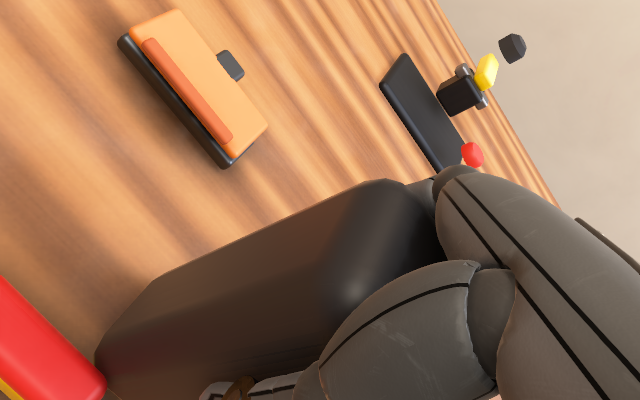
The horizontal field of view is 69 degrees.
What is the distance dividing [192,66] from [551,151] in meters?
1.144

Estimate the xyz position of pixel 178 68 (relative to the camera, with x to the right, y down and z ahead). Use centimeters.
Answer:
(-6.8, -6.3, 22.3)

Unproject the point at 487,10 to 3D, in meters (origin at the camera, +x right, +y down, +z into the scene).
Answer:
(0.377, -0.427, 1.049)

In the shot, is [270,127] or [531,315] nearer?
[531,315]

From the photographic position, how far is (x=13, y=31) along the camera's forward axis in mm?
202

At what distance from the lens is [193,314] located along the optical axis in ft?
0.431

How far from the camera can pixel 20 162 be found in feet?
0.610

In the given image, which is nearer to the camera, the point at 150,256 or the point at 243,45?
the point at 150,256

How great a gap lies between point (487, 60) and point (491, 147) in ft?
0.522

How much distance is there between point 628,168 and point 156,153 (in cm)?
122.1

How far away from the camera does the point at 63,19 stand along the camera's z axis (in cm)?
22.1

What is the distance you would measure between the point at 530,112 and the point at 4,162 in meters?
1.170

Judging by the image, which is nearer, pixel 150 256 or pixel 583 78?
pixel 150 256

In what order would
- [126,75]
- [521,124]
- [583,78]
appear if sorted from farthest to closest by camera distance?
[521,124] > [583,78] > [126,75]

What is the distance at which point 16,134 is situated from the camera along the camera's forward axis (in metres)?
0.188

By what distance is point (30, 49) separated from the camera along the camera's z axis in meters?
0.205

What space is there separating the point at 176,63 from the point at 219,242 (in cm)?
9.2

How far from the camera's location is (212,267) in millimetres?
153

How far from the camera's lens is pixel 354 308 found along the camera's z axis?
0.317 ft

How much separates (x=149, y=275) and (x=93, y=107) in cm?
8.3

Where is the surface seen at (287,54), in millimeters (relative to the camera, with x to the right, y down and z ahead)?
(-24, -108, 346)

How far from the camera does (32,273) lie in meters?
0.176

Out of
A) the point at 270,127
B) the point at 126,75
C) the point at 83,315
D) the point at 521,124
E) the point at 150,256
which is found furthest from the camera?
the point at 521,124
